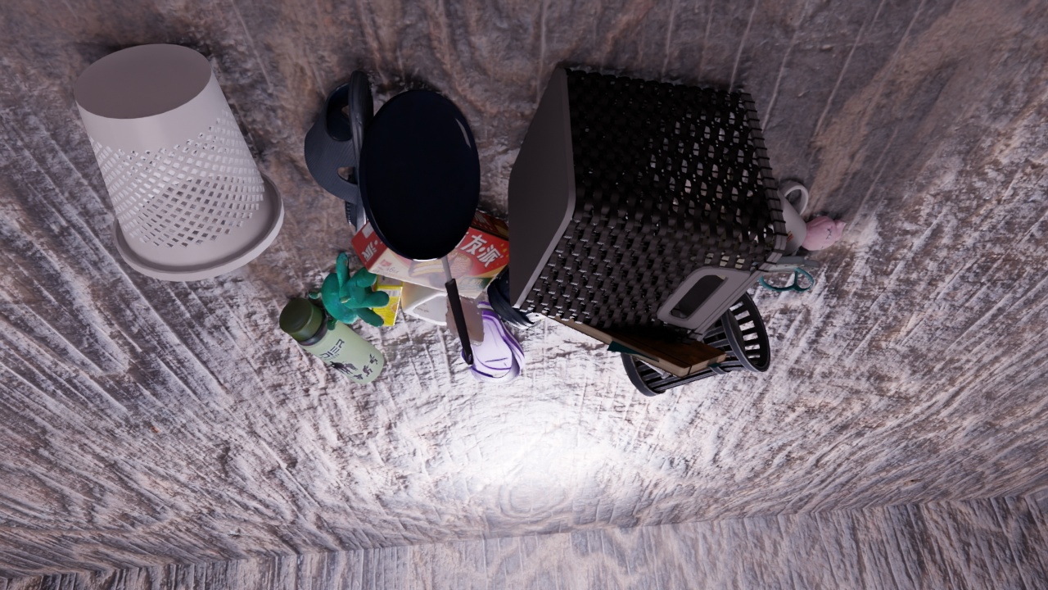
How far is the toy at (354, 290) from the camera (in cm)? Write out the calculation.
Edge pixels: (323, 280), (384, 323)
True size parallel to the image plane ≈ 11.6 cm
Size in the image = √((384 − 323)² + (323 − 280)²) = 75 px
Focal length ≈ 750 px
Distance from the camera = focal length × true size ÷ size in the image = 750 × 11.6 ÷ 75 = 116.0 cm
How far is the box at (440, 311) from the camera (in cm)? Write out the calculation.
Edge pixels: (401, 292), (483, 326)
True size parallel to the image plane ≈ 14.4 cm
Size in the image = √((483 − 401)² + (326 − 292)²) = 89 px
Distance from the camera = focal length × true size ÷ size in the image = 750 × 14.4 ÷ 89 = 121.3 cm
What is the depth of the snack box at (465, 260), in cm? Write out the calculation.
Edge pixels: (353, 248), (508, 230)
True size parallel to the image plane ≈ 21.6 cm
Size in the image = √((508 − 353)² + (248 − 230)²) = 156 px
Distance from the camera = focal length × true size ÷ size in the image = 750 × 21.6 ÷ 156 = 103.8 cm
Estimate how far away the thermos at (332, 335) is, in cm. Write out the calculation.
Edge pixels: (283, 307), (379, 375)
True size parallel to the image plane ≈ 20.8 cm
Size in the image = √((379 − 283)² + (375 − 307)²) = 118 px
Distance from the camera = focal length × true size ÷ size in the image = 750 × 20.8 ÷ 118 = 132.2 cm
